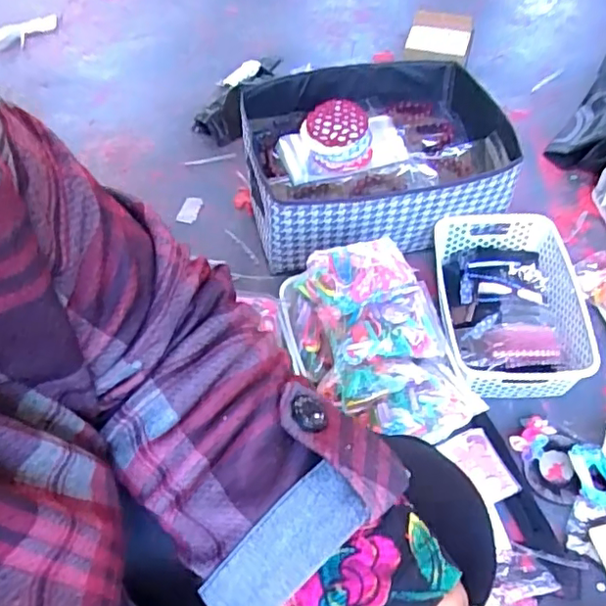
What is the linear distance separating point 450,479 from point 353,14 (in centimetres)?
144.2

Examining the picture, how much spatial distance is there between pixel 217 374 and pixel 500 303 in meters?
0.70

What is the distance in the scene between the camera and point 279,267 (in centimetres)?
101.8

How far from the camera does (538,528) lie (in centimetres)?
72.2

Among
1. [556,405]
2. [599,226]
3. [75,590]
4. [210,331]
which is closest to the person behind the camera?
[75,590]

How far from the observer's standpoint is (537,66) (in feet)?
4.27

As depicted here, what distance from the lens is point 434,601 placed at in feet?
0.72

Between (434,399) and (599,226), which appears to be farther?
(599,226)

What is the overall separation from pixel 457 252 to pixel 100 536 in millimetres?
832

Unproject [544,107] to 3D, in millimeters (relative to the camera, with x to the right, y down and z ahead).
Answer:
(500, -405, 1199)

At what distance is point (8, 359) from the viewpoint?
0.20 metres

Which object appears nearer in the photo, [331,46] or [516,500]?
[516,500]

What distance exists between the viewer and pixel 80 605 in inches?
8.57

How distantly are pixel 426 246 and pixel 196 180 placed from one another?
536 mm

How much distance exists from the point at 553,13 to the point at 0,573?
1615mm

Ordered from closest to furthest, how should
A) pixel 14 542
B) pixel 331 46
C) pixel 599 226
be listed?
pixel 14 542 < pixel 599 226 < pixel 331 46

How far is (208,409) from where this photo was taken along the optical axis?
0.27m

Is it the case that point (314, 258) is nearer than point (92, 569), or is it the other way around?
point (92, 569)

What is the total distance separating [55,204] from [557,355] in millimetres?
761

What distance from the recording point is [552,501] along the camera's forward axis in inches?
30.06

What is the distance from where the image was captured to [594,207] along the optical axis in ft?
3.52

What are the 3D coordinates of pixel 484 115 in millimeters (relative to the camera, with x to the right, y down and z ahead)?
(305, -316, 975)

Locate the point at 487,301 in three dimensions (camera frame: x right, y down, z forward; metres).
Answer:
(0.282, -0.003, 0.888)
